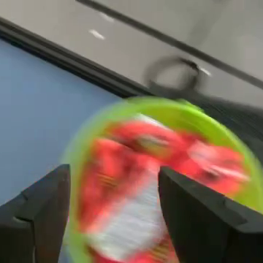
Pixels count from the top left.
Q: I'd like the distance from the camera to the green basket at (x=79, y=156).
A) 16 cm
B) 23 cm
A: A
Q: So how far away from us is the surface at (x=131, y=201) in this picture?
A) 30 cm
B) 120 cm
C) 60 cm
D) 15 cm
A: D
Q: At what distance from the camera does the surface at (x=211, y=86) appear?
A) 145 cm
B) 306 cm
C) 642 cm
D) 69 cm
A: A
